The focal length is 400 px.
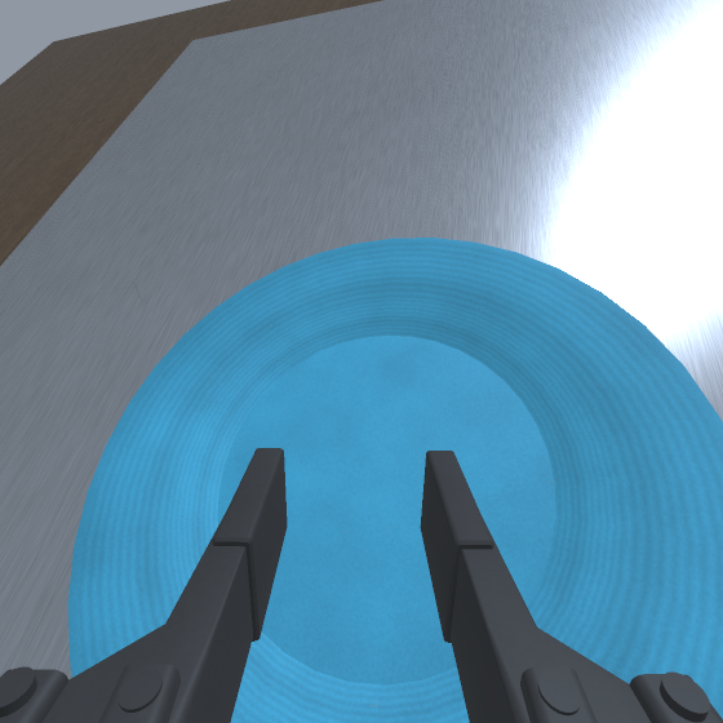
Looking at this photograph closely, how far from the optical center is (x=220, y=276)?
0.653 ft

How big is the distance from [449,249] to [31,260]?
0.832 feet

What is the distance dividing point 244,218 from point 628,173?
18.8 centimetres

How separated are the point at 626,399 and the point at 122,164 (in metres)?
0.340

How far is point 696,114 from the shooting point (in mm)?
188

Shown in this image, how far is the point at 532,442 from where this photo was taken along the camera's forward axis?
12.1 cm

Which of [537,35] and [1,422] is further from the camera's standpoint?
[537,35]

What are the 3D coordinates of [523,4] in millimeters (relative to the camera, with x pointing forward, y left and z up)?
(289, -117, 257)

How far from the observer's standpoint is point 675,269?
147mm

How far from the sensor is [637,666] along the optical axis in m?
0.084

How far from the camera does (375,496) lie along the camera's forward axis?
0.122 metres

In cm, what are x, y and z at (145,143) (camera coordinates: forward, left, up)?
(29.9, 16.1, 16.2)

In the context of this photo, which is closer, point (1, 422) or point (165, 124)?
point (1, 422)

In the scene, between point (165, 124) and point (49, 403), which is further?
point (165, 124)

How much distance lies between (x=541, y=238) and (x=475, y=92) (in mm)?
131

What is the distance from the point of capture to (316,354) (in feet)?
0.510

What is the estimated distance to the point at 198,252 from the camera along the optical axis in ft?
0.700
